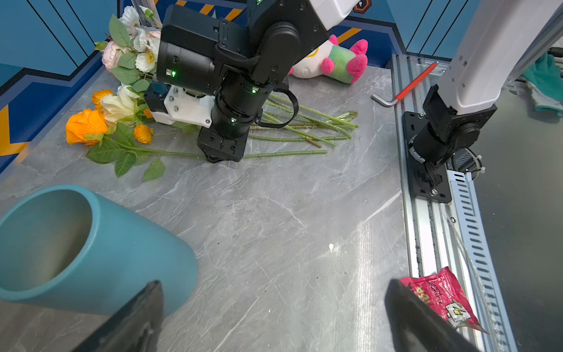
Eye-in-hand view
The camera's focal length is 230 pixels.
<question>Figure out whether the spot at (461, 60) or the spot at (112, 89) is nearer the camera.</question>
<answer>The closer one is the spot at (461, 60).</answer>
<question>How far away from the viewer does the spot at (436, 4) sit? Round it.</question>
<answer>Looks like 52 centimetres.</answer>
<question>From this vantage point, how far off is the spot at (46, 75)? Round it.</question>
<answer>It's 45 centimetres away.</answer>
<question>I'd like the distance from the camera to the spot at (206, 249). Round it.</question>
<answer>About 36 centimetres from the camera.</answer>
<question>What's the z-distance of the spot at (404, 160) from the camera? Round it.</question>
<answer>Estimated at 47 centimetres.</answer>
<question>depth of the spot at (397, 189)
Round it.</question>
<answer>Estimated at 43 centimetres.</answer>
